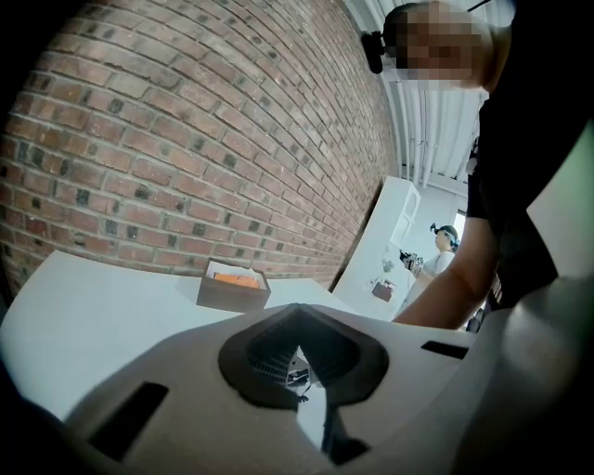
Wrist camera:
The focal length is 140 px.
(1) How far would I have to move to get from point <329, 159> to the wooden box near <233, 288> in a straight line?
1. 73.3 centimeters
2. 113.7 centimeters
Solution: 1
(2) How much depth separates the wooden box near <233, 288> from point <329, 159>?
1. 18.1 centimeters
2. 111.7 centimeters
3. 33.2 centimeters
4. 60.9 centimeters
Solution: 3
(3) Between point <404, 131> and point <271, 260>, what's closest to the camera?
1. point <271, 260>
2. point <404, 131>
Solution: 1
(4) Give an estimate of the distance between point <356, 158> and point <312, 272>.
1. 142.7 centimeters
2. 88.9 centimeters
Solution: 2
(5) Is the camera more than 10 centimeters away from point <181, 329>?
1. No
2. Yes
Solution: 2
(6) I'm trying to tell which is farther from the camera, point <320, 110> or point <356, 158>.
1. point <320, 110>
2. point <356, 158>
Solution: 2
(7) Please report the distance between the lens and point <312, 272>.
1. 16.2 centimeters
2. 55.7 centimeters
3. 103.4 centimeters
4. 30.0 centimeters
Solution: 3
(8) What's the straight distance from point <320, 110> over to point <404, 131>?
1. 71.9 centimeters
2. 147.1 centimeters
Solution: 2
